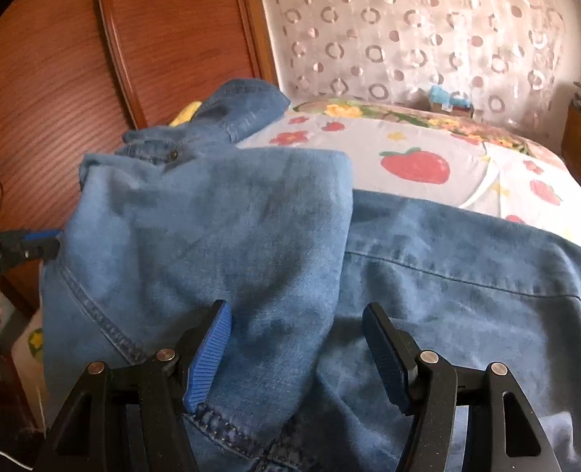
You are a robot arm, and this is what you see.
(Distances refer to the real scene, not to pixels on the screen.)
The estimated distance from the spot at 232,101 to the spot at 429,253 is 36.4 cm.
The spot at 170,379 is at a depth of 6.3 cm.
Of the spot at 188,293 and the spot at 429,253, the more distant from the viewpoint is the spot at 429,253.
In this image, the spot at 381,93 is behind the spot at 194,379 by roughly 161.0 cm.
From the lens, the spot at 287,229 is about 13.1 cm away.
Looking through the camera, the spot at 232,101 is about 36.6 cm away.
